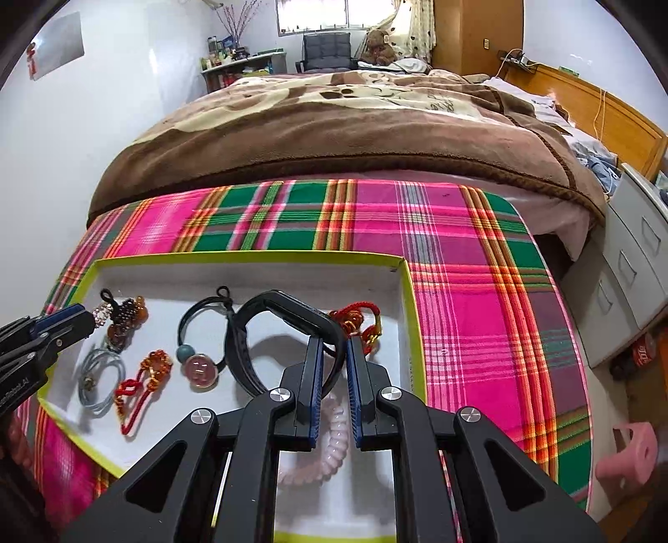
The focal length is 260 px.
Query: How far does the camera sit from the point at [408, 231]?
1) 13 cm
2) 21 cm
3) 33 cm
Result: 2)
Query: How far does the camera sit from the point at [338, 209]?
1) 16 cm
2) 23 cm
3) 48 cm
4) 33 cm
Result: 2)
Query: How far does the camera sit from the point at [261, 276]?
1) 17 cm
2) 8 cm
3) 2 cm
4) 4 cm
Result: 1)
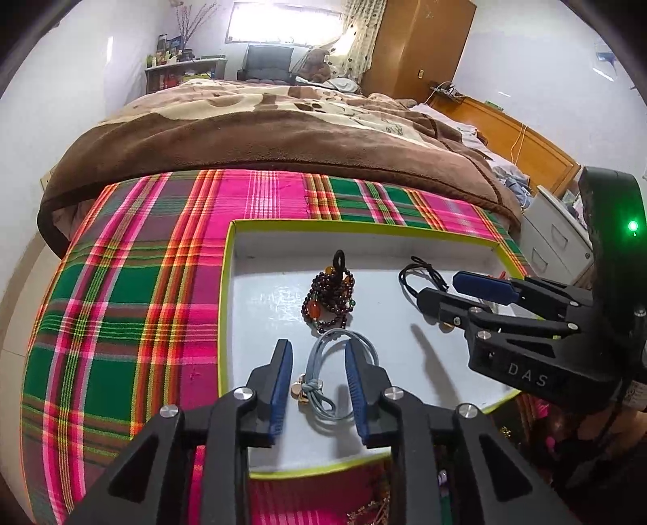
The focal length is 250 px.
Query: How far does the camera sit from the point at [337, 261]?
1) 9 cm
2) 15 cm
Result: 2)
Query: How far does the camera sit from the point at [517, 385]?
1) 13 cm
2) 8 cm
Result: 2)
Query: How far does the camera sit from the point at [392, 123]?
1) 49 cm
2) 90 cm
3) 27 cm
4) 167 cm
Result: 2)
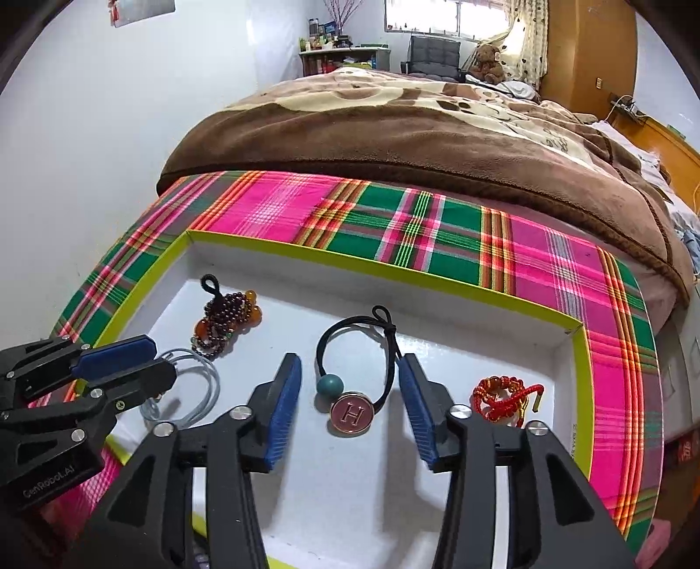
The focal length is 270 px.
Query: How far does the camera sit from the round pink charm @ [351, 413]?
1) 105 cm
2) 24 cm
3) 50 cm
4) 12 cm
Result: 4)
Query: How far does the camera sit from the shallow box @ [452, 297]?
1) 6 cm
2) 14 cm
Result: 2)
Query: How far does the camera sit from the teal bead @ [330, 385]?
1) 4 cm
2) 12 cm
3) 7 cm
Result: 2)
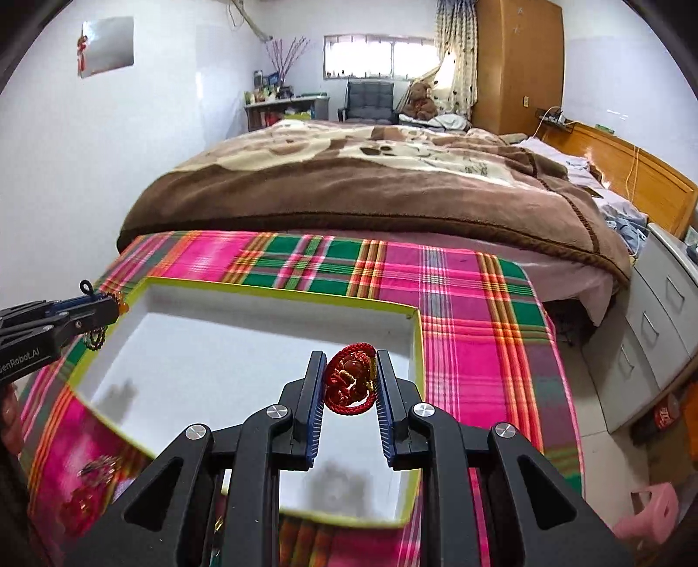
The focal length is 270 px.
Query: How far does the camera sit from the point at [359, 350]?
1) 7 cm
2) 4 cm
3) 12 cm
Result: 3)
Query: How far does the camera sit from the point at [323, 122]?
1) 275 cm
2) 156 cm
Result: 2)
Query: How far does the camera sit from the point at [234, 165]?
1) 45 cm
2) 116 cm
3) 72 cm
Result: 3)
